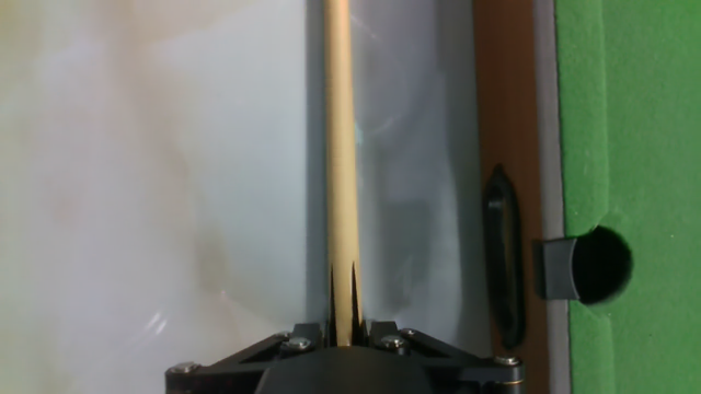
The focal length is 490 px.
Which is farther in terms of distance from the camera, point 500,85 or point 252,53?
point 252,53

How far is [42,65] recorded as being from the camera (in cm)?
24.5

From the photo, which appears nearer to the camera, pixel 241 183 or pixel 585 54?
pixel 585 54

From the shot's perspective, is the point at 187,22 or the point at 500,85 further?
the point at 187,22

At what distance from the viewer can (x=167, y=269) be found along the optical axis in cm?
25.6

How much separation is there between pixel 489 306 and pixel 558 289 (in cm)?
7.3

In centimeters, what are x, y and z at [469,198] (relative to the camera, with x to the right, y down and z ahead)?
(6.1, 0.3, 26.3)

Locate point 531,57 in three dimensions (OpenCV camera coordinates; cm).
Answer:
(6.9, -5.2, 19.3)

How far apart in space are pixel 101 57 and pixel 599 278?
0.26 m

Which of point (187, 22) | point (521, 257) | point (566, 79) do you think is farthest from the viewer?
point (187, 22)

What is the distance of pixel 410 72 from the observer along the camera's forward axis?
256 mm

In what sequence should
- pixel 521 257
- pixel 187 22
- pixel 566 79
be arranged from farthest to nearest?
pixel 187 22 → pixel 521 257 → pixel 566 79

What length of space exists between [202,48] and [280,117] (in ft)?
0.17

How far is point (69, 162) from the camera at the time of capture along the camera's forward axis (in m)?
0.25

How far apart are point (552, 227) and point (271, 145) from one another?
0.459ft

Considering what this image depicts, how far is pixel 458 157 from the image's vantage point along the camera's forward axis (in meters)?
0.26

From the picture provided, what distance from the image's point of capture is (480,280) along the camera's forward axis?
0.875 feet

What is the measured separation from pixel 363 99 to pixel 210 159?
0.275ft

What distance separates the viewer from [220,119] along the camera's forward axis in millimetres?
252

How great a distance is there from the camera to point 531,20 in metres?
0.19

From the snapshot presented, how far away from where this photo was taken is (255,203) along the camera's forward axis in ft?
0.84

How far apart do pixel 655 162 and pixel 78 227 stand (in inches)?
10.71

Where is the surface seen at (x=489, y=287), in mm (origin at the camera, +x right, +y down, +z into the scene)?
(70, 49, 258)
